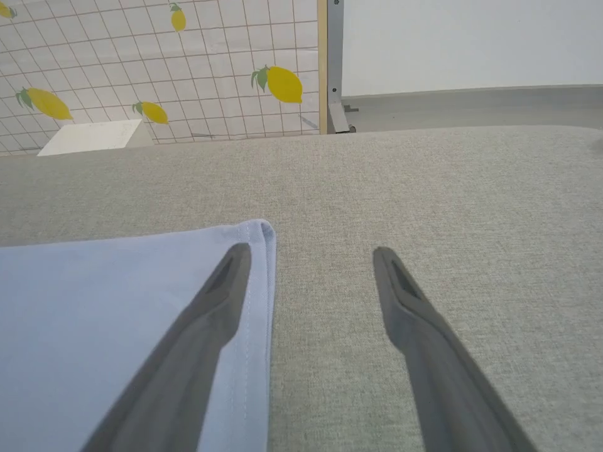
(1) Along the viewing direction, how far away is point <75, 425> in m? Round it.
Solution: I'd say 0.13 m.
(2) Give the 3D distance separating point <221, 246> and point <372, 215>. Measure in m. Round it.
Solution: Best guess: 0.10 m.
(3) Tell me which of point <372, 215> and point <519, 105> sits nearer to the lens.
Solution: Point <372, 215> is closest.
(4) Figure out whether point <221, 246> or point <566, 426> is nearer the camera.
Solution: Point <566, 426> sits closer.
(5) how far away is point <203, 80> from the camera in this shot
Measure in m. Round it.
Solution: I'd estimate 0.66 m.
